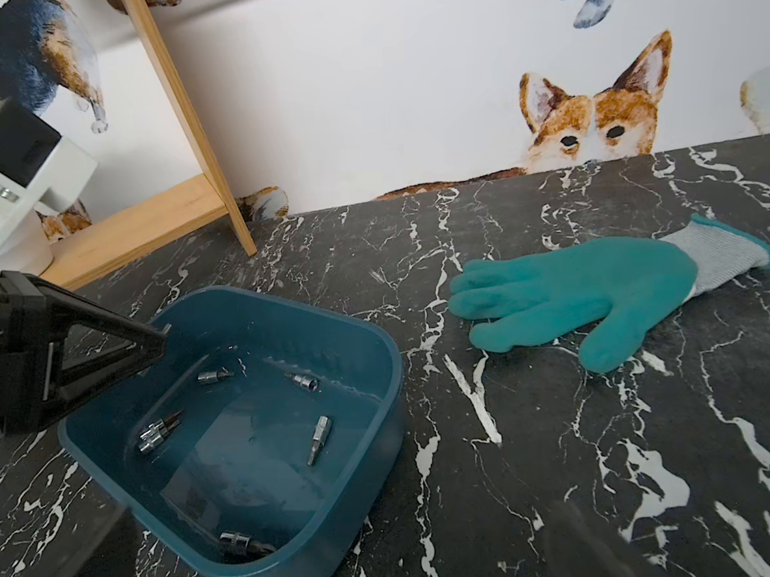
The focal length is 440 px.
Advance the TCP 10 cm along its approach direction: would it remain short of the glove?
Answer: Yep.
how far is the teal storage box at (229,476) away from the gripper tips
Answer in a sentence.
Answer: The gap is 25.3 cm.
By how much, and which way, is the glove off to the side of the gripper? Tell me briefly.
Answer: Looks like 20.8 cm to the right.
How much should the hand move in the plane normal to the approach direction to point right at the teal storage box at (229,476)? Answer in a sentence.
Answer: Move 8.5 cm to the left and 17.7 cm down.
